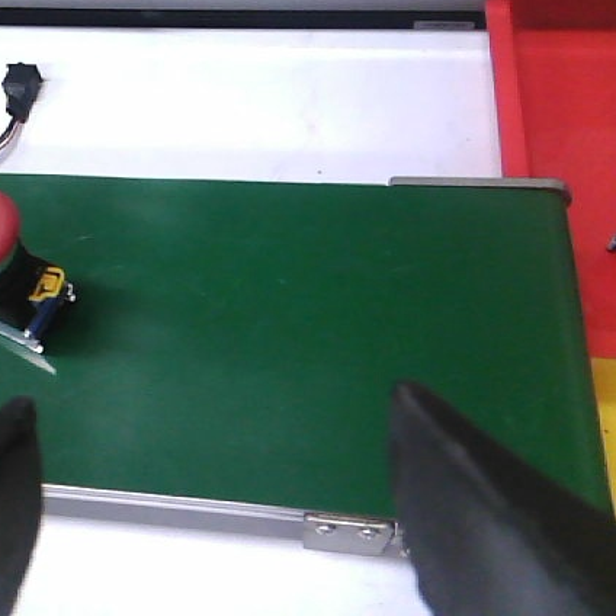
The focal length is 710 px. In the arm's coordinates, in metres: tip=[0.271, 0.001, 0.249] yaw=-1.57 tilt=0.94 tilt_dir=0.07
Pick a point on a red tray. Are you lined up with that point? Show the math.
Red tray: pixel (589, 137)
Where the gripper would land, going straight down: (267, 593)
Error right in the picture: about 0.191 m
Error up in the picture: about 0.236 m
Picture right, in the arm's axes = (cos(yaw), sin(yaw)) = (cos(-1.57), sin(-1.57)) = (0.001, -1.000)
Picture up, in the arm's axes = (-sin(yaw), cos(yaw)) = (1.000, 0.001)
Move = error right * picture right + error up * picture up = 0.191 * (0.001, -1.000) + 0.236 * (1.000, 0.001) = (0.236, -0.191) m
Target = tip + move = (0.271, 0.001) + (0.236, -0.191) = (0.507, -0.190) m
Distance to move = sqrt(0.236^2 + (-0.191)^2) = 0.304 m
Lined up (within 0.02 m)? 0.304 >= 0.02, so no
